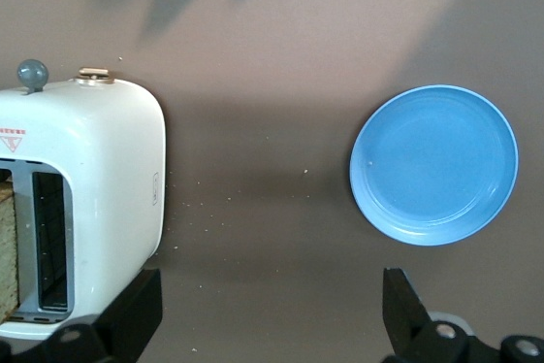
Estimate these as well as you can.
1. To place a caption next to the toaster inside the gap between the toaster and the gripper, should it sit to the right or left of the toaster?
right
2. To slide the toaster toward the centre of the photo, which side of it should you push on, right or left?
left
